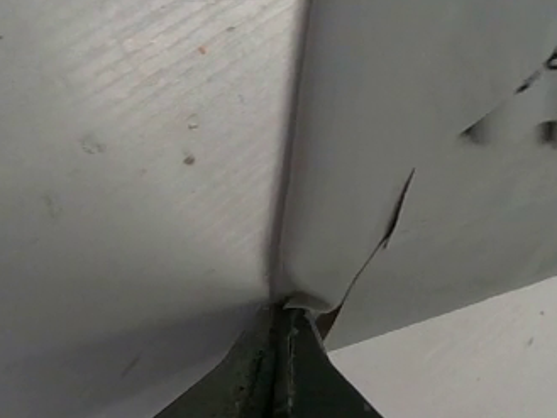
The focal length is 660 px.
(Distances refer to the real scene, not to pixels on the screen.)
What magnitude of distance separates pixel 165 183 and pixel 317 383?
0.050 meters

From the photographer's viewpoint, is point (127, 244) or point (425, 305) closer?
point (127, 244)

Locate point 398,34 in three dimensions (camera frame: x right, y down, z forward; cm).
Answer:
(2.4, -3.5, 13.2)

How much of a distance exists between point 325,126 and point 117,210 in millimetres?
44

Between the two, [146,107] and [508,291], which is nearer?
[146,107]

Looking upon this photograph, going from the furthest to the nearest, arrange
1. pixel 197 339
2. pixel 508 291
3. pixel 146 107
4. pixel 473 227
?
pixel 508 291
pixel 473 227
pixel 197 339
pixel 146 107

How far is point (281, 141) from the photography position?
13.4 centimetres

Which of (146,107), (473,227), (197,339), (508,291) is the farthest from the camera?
(508,291)

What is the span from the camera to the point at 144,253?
13.0 centimetres

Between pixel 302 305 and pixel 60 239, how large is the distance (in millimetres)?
56

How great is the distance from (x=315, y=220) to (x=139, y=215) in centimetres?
3.8

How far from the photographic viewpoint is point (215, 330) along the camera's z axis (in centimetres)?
14.6

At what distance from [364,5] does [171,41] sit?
0.038 metres

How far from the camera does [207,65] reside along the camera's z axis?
0.395 ft

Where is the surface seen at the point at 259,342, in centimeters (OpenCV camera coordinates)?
(-0.3, 2.3, 11.5)

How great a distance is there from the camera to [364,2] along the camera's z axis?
0.126 m

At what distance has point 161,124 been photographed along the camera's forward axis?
0.121 meters

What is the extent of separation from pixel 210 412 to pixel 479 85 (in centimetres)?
9.7

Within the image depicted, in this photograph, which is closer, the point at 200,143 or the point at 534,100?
the point at 200,143

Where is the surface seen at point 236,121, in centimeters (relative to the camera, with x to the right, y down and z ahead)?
(-0.8, -1.7, 12.8)

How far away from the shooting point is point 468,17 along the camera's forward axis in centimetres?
13.7

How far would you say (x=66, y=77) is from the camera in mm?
110

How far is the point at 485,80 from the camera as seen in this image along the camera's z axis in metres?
0.146
